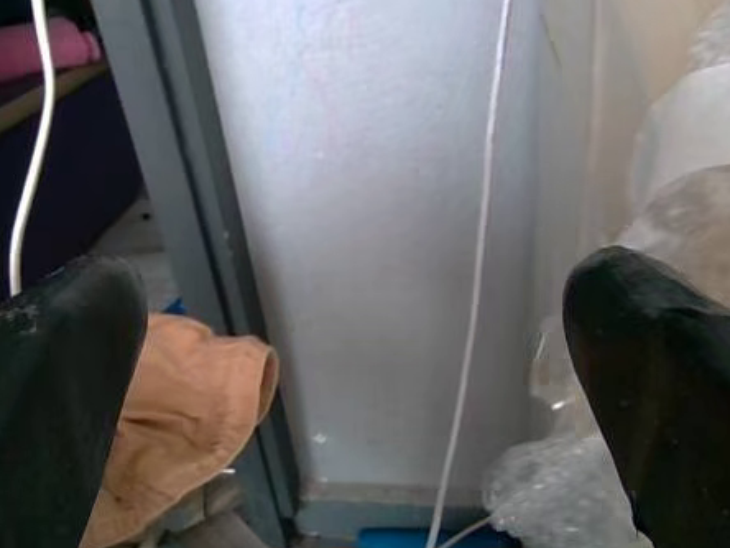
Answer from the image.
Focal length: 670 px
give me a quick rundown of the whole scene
Cluttered narrow spot with a pale, smooth upright panel in the middle and a grey frame along its left side. There's orange-tan fabric and some dark stuff on the left, clear plastic wrap on the right, and something blue at the bottom. Two white cords hang down through the view, and dark gripper fingers poke in from both sides.
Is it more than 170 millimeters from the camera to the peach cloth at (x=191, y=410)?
yep
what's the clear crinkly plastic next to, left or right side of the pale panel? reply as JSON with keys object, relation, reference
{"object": "clear crinkly plastic", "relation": "right of", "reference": "pale panel"}
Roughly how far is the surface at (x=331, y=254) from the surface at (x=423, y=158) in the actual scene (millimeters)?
I'd say 160 millimeters.
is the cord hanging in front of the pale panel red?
no, it's white
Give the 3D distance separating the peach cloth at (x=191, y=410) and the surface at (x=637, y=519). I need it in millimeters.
About 294 millimeters, straight-line.
